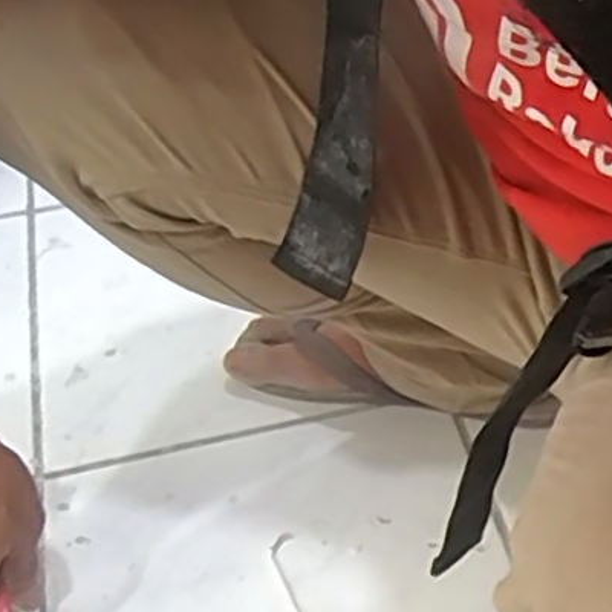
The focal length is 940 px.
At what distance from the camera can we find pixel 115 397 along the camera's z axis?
70.1cm

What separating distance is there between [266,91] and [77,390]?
0.38 m

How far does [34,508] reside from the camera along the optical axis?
0.52 metres

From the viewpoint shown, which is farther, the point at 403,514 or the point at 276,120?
the point at 403,514

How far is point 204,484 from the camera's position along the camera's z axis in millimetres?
638

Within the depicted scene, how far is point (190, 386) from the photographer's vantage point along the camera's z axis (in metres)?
0.70

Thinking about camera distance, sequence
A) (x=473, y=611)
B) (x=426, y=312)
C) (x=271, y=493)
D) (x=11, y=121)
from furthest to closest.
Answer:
(x=271, y=493), (x=473, y=611), (x=426, y=312), (x=11, y=121)

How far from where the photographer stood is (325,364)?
0.66 meters

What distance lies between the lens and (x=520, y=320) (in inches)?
18.15

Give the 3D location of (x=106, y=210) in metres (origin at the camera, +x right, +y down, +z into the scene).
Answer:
(-0.084, -0.040, 0.405)

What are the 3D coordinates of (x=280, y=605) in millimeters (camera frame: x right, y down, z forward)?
(-16, 186, 572)

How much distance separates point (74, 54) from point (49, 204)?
50.1 centimetres

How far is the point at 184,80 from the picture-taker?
14.98 inches

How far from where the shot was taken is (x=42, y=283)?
2.574 ft

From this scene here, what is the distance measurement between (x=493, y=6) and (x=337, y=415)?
42.9cm

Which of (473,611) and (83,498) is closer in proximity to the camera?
(473,611)

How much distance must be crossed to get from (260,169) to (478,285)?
0.12 metres

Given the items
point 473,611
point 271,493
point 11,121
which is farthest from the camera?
point 271,493

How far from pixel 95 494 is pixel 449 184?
14.04 inches

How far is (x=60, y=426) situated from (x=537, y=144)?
449 millimetres

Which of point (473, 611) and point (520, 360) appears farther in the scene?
point (473, 611)

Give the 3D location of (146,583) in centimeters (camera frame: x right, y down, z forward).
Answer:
(-10.2, 17.7, 58.9)

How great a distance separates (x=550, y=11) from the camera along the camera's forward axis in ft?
0.64
